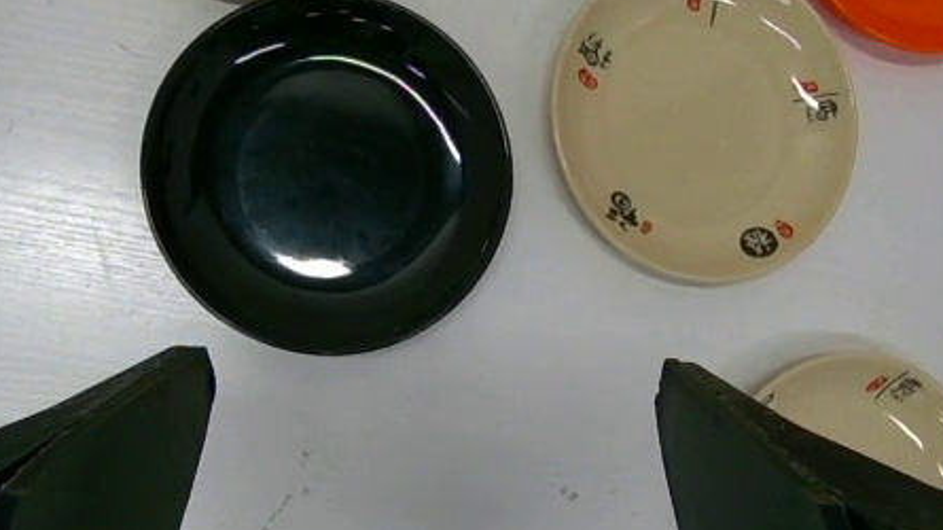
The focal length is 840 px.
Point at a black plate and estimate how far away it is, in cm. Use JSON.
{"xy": [327, 166], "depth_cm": 35.1}
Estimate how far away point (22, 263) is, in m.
0.329
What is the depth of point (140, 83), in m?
0.340
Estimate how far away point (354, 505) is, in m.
0.352
